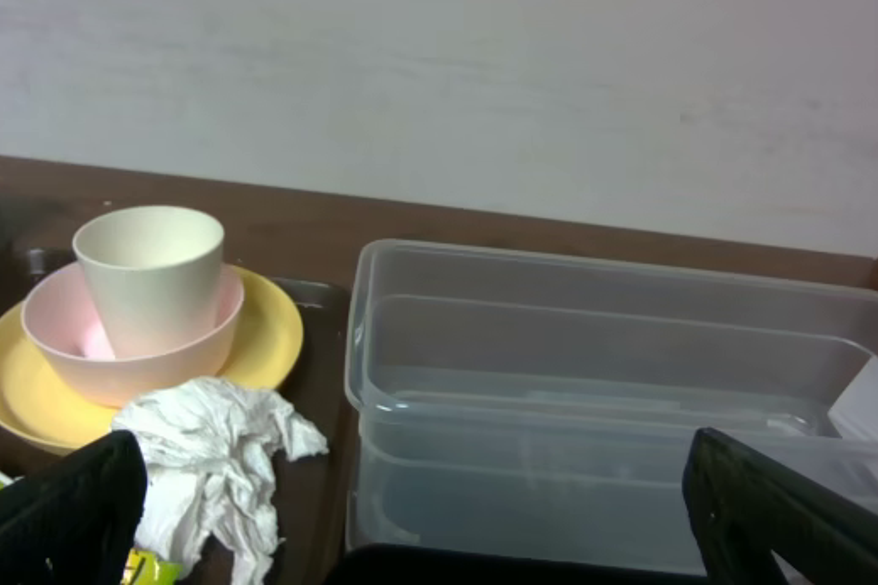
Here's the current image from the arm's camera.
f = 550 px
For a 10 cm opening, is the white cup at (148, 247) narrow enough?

yes

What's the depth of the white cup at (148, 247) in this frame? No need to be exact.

12 in

